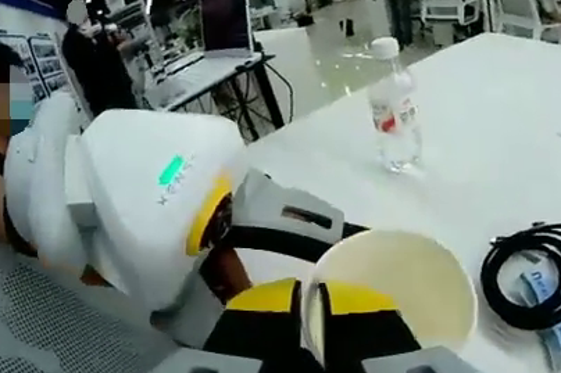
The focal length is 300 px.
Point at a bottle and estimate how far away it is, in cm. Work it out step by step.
Pixel: (395, 113)
Endpoints: (371, 107), (413, 101)
Size in the image = sqrt((413 - 371)^2 + (107 - 101)^2) = 42 px
Real size: about 5.1 cm
Depth = focal length * real size / size in the image = 300 * 5.1 / 42 = 36.4 cm
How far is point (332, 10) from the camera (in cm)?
466.3
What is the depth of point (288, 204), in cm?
14.7
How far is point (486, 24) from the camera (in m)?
2.441
